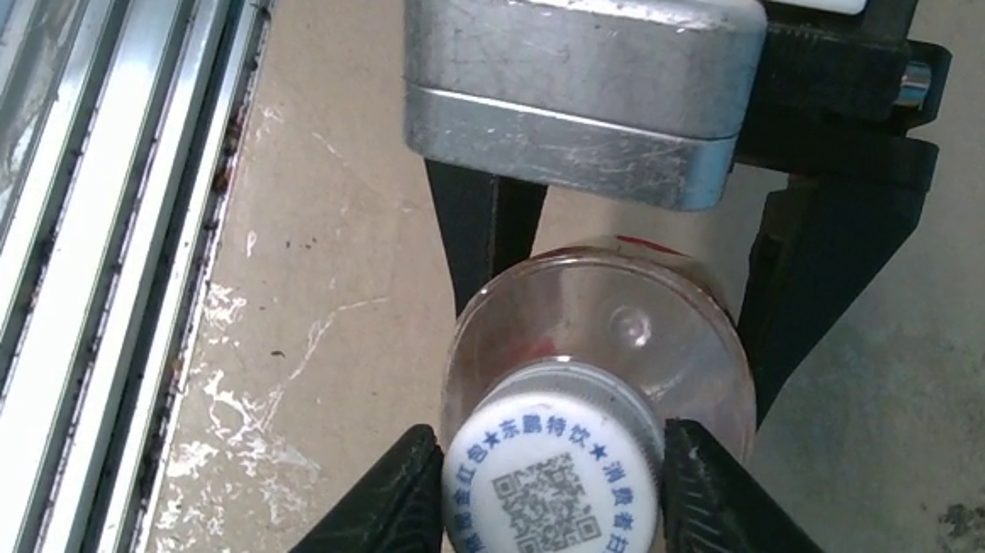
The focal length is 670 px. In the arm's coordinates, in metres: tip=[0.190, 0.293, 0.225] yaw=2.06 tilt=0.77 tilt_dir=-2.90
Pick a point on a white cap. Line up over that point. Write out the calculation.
White cap: pixel (551, 506)
Going straight down, the gripper lands at: (553, 456)
Error right in the image ~ -0.003 m
Error up in the image ~ -0.005 m
Image right, in the arm's axes = (cos(yaw), sin(yaw)) = (cos(2.06), sin(2.06)) = (-0.470, 0.883)
Image up, in the arm's axes = (-sin(yaw), cos(yaw)) = (-0.883, -0.470)
Move = error right * image right + error up * image up = -0.003 * (-0.470, 0.883) + (-0.005) * (-0.883, -0.470) = (0.006, 0.000) m
Target = tip + move = (0.190, 0.293) + (0.006, 0.000) = (0.196, 0.293) m
Distance to move = sqrt(0.006**2 + 0.000**2) = 0.006 m
Lined up to begin with (within 0.02 m)? 0.006 < 0.02, so yes
